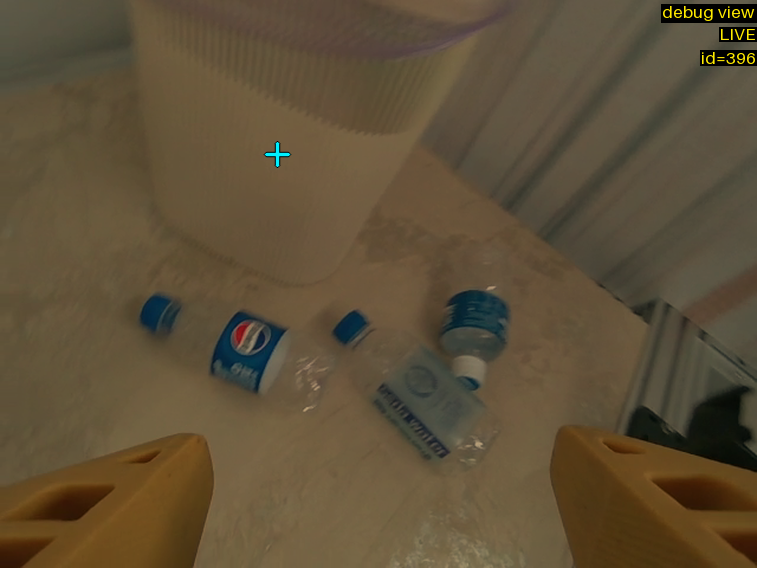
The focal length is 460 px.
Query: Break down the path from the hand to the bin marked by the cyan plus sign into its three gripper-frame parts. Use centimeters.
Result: 7.1 cm to the left, then 1.0 cm up, then 26.1 cm forward
